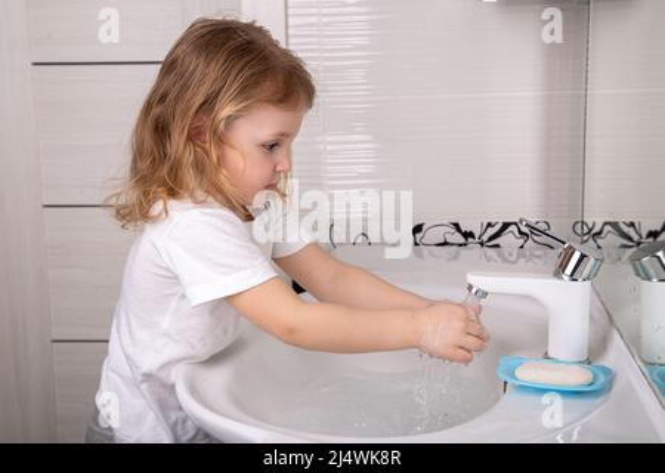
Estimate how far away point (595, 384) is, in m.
0.865
